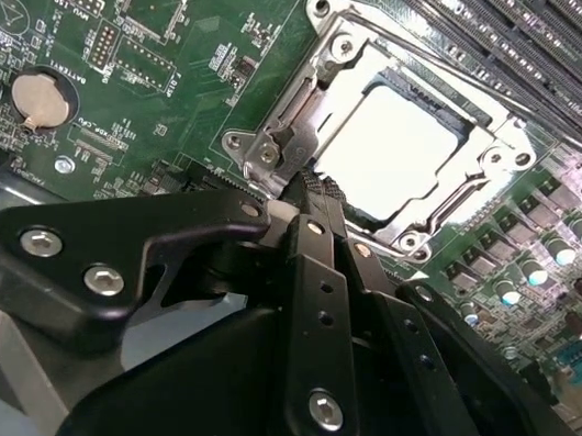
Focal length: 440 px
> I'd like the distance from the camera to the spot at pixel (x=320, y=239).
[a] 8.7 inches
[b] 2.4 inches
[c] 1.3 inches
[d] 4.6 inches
d
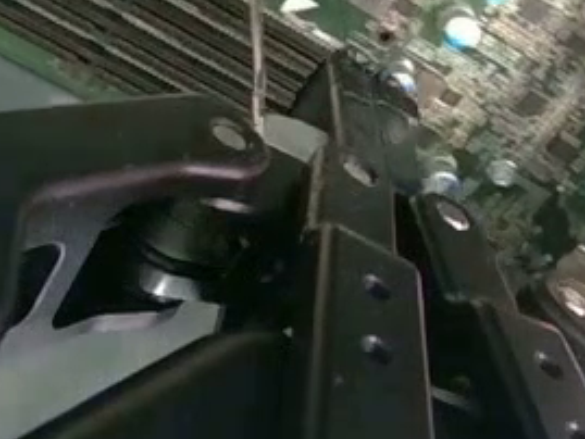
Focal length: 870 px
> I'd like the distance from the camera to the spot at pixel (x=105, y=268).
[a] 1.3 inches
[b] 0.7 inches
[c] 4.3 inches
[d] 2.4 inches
c
